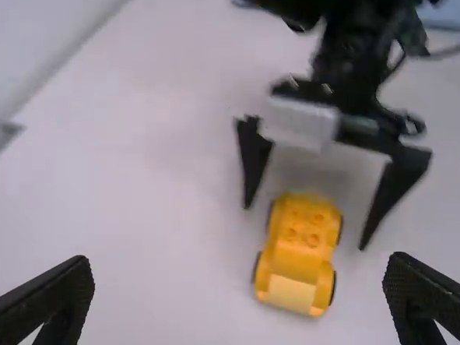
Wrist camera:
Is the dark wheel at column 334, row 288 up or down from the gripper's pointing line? Go down.
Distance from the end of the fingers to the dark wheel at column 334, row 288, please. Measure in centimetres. 17.6 cm from the fingertips.
